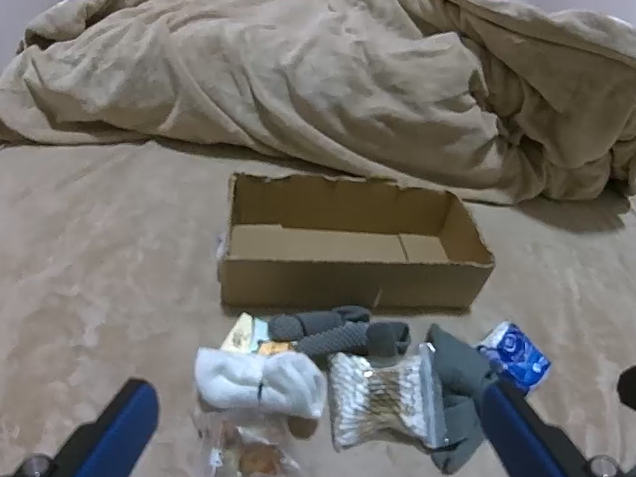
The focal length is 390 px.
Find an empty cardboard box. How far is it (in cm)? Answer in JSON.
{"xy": [352, 283], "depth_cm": 33.8}
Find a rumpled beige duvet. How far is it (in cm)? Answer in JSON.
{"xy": [320, 80], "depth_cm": 47.5}
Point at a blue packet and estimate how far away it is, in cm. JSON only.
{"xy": [513, 354], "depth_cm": 34.1}
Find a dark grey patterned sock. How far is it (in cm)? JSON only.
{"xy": [339, 337], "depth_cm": 30.0}
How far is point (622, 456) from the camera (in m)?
0.295
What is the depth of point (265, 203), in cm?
40.8
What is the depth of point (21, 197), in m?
0.408
